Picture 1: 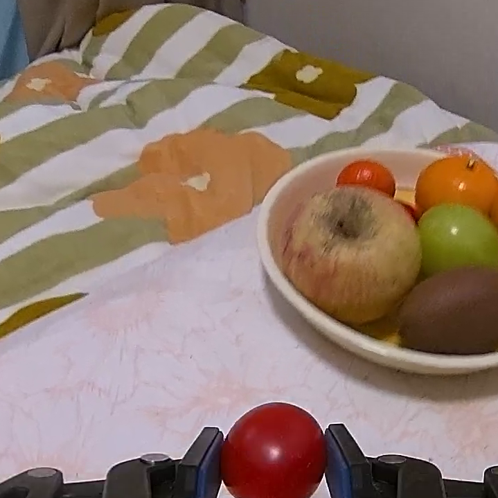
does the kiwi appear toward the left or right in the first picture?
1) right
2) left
1
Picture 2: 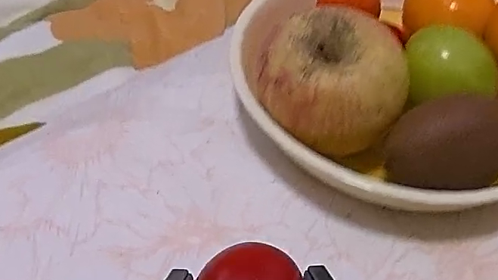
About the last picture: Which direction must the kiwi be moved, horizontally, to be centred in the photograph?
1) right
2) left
2
